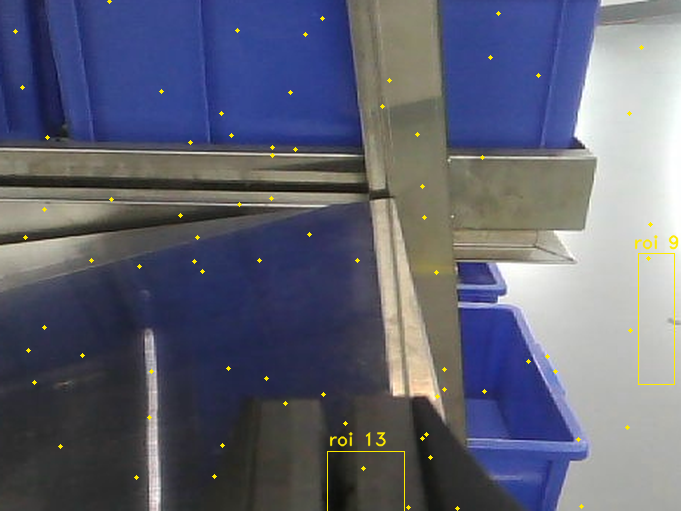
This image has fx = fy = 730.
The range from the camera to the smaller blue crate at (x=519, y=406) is 1.11m.
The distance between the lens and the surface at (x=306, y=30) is 0.56m.
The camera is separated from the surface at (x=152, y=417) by 0.33m.
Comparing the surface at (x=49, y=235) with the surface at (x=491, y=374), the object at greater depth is the surface at (x=491, y=374).
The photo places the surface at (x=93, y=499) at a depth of 0.29m.
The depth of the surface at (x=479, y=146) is 0.63m.
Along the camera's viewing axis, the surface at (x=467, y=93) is 0.60m out.
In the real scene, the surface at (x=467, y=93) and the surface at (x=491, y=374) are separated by 0.73m, point to point.
